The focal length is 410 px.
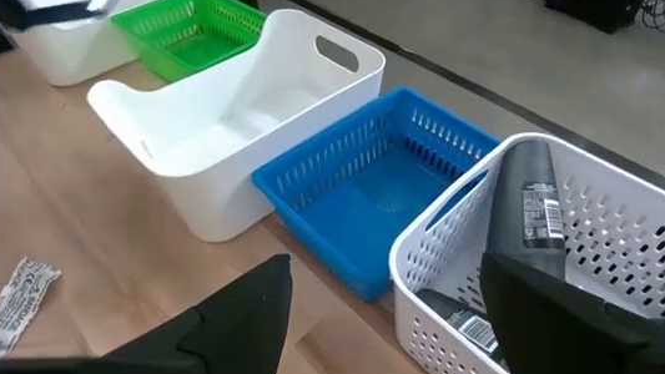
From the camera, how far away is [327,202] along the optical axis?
32.1 cm

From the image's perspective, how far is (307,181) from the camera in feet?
0.996

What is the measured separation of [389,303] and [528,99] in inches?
73.25

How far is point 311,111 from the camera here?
11.05 inches

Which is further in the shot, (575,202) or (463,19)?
(463,19)

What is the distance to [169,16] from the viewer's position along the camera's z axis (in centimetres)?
47.0

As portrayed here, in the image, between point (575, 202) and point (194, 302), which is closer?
point (575, 202)

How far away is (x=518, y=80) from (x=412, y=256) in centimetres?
201.0

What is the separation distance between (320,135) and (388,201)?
7.7 centimetres

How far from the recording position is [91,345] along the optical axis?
255 mm

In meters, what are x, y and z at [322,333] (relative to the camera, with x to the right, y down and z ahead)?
(-0.006, 0.093, 0.254)

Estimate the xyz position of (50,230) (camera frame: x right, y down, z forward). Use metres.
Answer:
(-0.215, 0.033, 0.319)

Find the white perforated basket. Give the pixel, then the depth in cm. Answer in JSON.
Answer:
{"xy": [597, 261], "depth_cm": 25.3}

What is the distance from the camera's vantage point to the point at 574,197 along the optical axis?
0.245 metres

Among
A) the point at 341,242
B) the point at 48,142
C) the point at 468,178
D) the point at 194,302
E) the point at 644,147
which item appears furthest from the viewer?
the point at 644,147

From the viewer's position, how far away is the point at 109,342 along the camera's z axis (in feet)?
0.841

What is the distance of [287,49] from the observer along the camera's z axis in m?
0.394

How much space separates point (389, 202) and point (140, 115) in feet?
0.702
